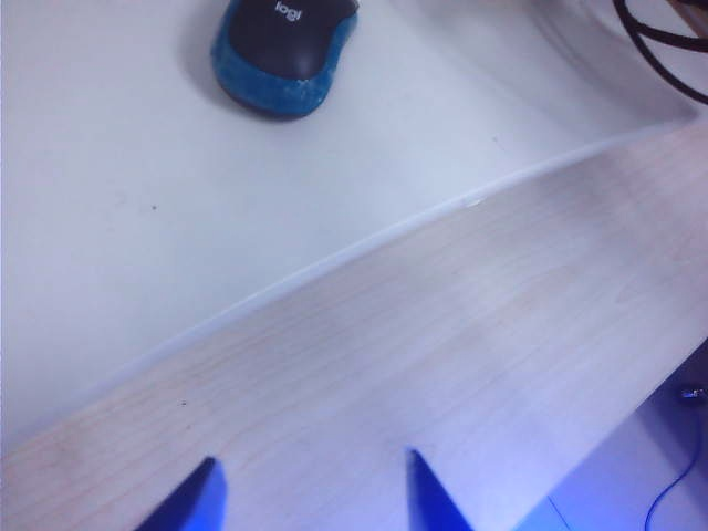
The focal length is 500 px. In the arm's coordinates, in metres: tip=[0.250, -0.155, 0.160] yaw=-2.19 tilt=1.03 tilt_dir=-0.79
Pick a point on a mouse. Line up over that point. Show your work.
Mouse: at (277, 49)
Spot straight below the gripper: (241, 508)
Error right in the picture: about -0.018 m, ignoring height (the point only appears right of the landing spot because of the viewpoint)
Error up in the picture: about 0.173 m
Picture right, in the arm's axes = (cos(yaw), sin(yaw)) = (cos(-2.19), sin(-2.19)) = (-0.580, -0.814)
Picture up, in the arm's axes = (-sin(yaw), cos(yaw)) = (0.814, -0.580)
Move = error right * picture right + error up * picture up = -0.018 * (-0.580, -0.814) + 0.173 * (0.814, -0.580) = (0.151, -0.086) m
Goal = tip + move = (0.250, -0.155) + (0.151, -0.086) = (0.401, -0.241) m
Length of the move = sqrt(0.151^2 + (-0.086)^2) = 0.174 m
Already lined up (within 0.02 m)? 0.174 >= 0.02, so no
